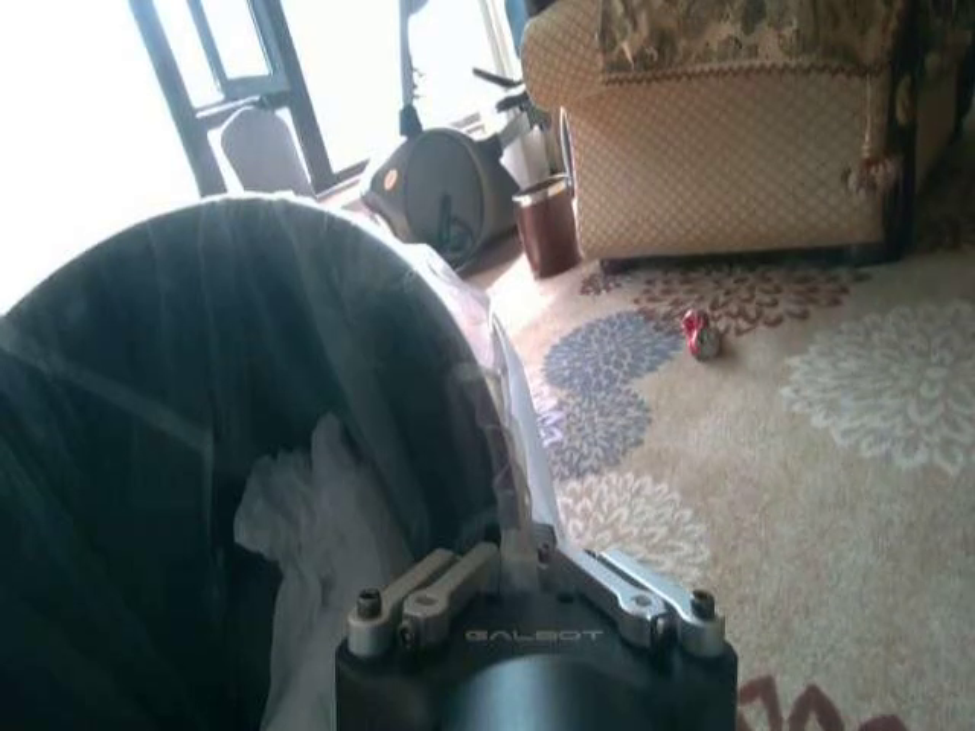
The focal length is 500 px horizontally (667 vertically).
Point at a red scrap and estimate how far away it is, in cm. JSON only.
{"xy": [700, 332], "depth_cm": 106.4}
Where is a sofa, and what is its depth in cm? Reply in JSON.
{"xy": [732, 136], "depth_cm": 123.7}
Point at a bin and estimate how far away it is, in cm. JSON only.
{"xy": [214, 410], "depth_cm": 21.6}
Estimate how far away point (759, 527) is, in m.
0.689
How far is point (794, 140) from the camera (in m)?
1.139
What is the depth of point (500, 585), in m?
0.169
